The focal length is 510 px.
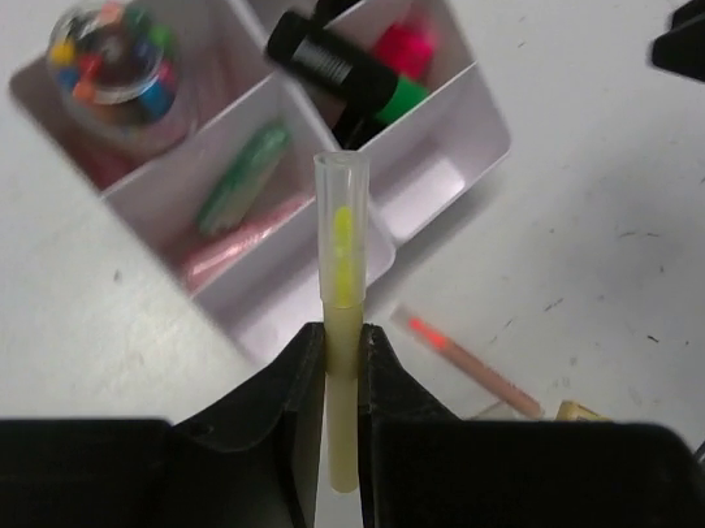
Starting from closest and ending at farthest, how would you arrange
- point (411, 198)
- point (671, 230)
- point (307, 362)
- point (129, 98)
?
1. point (307, 362)
2. point (129, 98)
3. point (411, 198)
4. point (671, 230)

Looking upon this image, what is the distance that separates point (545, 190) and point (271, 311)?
0.211m

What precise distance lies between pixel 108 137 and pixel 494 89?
0.911ft

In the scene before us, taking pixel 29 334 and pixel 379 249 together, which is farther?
pixel 29 334

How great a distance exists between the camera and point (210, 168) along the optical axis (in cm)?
25.8

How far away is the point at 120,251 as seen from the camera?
0.314 metres

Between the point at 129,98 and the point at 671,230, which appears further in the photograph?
the point at 671,230

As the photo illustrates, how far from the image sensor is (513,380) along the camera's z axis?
1.099 ft

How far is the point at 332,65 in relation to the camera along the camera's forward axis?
23.3 cm

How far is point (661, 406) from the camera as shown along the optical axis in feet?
1.137

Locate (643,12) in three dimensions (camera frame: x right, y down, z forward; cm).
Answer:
(23.3, -20.2, 40.7)

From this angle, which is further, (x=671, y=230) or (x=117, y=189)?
(x=671, y=230)

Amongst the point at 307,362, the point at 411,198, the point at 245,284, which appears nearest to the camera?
the point at 307,362

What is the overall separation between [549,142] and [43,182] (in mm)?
341

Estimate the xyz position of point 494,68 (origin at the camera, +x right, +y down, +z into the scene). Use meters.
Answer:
(0.105, -0.144, 0.377)

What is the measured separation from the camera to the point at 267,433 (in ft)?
0.227

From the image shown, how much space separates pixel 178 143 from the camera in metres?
0.215

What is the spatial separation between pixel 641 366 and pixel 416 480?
0.378 meters

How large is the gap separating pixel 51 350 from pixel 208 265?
0.104 meters

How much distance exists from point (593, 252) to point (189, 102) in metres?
0.289

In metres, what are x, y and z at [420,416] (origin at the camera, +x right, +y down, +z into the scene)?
(0.011, 0.024, 0.080)

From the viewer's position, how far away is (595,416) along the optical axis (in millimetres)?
333

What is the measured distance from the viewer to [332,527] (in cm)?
30.1
